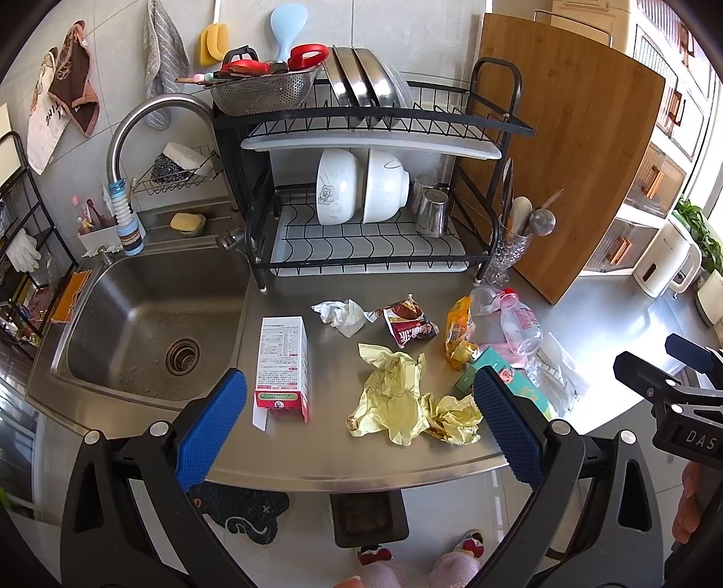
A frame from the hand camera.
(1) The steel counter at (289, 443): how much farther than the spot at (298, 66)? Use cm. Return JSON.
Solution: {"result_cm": 10.8}
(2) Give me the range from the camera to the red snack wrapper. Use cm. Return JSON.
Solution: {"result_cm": 38.8}
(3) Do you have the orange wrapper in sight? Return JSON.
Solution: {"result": true}
